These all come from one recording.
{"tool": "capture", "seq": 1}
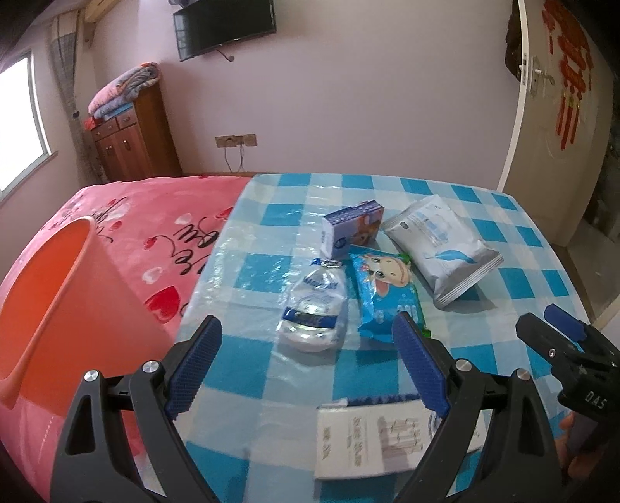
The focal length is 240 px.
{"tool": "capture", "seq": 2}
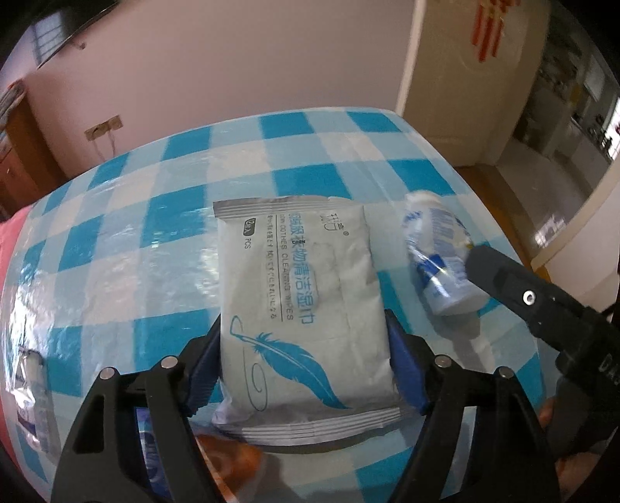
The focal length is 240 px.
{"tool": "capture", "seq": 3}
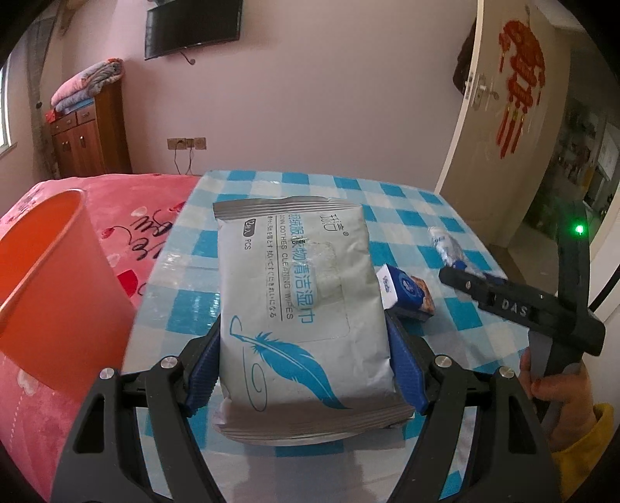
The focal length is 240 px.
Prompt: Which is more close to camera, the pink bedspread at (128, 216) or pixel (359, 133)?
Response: pink bedspread at (128, 216)

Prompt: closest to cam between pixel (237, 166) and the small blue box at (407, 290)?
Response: small blue box at (407, 290)

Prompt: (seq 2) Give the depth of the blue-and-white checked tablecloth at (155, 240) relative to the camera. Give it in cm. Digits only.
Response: 15.2

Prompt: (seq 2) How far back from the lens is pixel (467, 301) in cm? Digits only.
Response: 10.8

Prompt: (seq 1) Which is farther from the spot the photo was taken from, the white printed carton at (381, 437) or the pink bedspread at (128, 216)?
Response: pink bedspread

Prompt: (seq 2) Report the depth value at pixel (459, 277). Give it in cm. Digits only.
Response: 11.0

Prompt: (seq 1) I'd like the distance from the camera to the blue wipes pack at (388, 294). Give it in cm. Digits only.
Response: 20.3

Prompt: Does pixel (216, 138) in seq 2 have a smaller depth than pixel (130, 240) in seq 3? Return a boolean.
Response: true

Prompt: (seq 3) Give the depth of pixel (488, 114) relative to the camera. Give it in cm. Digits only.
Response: 76.1

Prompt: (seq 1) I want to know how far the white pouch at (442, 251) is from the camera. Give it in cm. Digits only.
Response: 23.0

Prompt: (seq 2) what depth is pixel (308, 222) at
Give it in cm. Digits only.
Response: 13.1

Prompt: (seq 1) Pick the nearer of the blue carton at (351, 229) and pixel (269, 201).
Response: blue carton at (351, 229)

